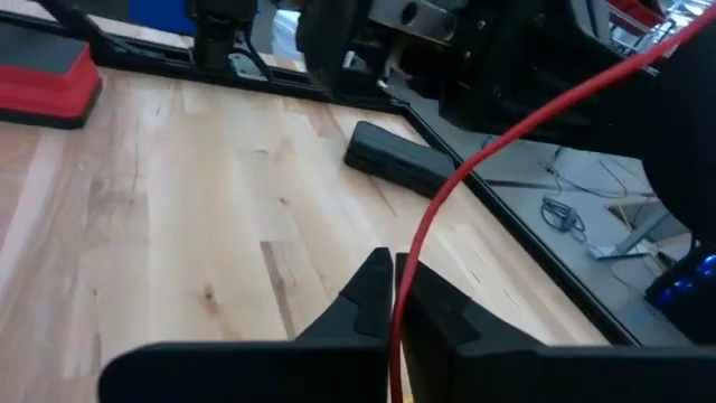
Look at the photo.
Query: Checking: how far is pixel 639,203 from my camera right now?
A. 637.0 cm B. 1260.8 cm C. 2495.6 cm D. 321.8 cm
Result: D.
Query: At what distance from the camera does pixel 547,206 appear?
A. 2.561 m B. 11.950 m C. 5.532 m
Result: A.
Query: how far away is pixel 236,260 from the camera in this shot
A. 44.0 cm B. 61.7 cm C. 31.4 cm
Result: C.
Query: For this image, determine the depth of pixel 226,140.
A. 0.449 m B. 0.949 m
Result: A.
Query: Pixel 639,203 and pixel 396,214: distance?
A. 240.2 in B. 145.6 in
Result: B.
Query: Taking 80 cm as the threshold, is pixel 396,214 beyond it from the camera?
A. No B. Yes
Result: A.
